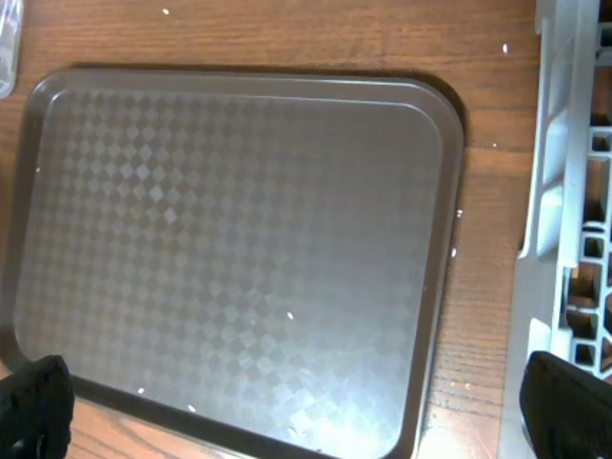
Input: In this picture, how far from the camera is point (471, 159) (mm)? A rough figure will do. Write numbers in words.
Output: three hundred thirty-four millimetres
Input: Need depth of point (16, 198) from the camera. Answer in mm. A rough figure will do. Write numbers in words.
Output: four hundred fifty millimetres
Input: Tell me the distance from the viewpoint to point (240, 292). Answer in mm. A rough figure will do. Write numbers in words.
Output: three hundred eighty-two millimetres
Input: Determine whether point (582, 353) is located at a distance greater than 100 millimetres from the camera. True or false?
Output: true
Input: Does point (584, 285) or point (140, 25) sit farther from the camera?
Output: point (140, 25)
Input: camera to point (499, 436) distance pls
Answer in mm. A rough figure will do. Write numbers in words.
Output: three hundred twenty-two millimetres
